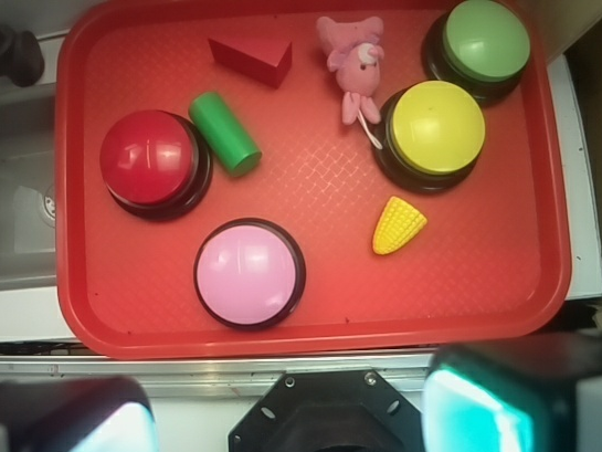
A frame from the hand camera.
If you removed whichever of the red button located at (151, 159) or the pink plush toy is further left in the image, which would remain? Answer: the pink plush toy
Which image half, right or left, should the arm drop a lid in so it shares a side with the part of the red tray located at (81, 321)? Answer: left
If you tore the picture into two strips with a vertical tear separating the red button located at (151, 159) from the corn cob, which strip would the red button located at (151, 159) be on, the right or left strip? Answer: left
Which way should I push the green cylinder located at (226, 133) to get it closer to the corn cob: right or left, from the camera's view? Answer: right
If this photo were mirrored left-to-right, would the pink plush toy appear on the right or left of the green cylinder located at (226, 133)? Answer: left
